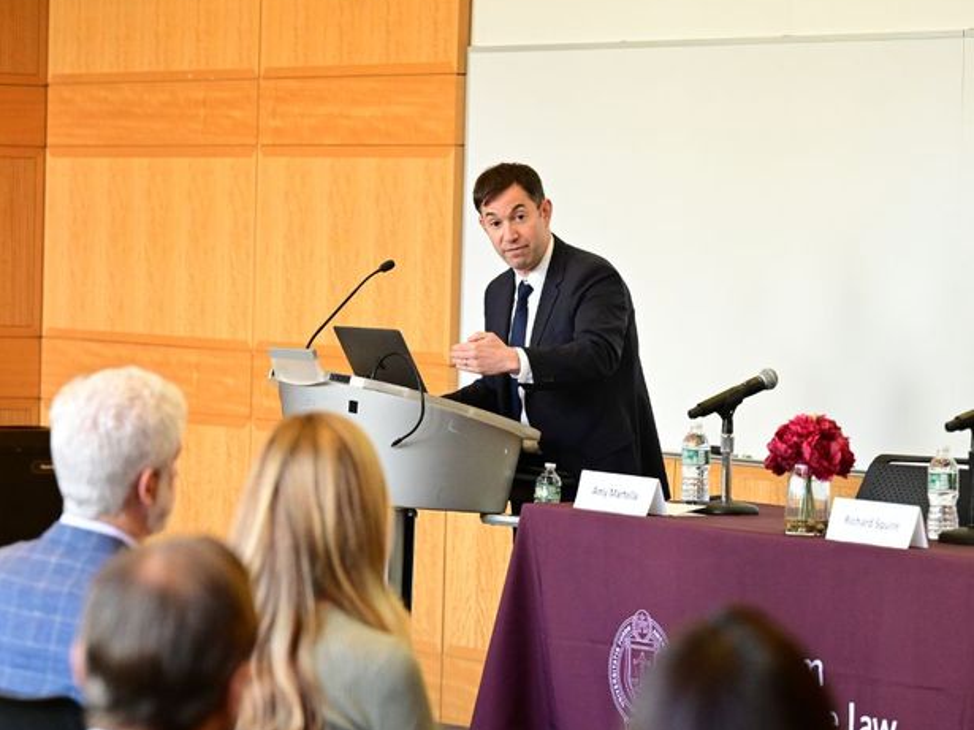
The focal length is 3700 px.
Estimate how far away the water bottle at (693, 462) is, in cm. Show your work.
Endpoints: (695, 419), (694, 504)
Actual size ≈ 21.6 cm
Size in the image = √((695 − 694)² + (504 − 419)²) = 85 px
Depth = focal length × actual size ÷ size in the image = 3700 × 21.6 ÷ 85 = 940.2 cm
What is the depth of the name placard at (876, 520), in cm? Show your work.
Endpoints: (828, 520), (926, 531)
Actual size ≈ 20.5 cm
Size in the image = √((926 − 828)² + (531 − 520)²) = 99 px
Depth = focal length × actual size ÷ size in the image = 3700 × 20.5 ÷ 99 = 766.2 cm
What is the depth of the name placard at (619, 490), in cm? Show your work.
Endpoints: (576, 490), (665, 501)
Actual size ≈ 21.1 cm
Size in the image = √((665 − 576)² + (501 − 490)²) = 90 px
Depth = focal length × actual size ÷ size in the image = 3700 × 21.1 ÷ 90 = 867.4 cm
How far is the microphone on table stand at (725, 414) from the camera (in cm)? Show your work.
Endpoints: (762, 369), (739, 516)
Actual size ≈ 35.8 cm
Size in the image = √((762 − 739)² + (516 − 369)²) = 149 px
Depth = focal length × actual size ÷ size in the image = 3700 × 35.8 ÷ 149 = 889.0 cm
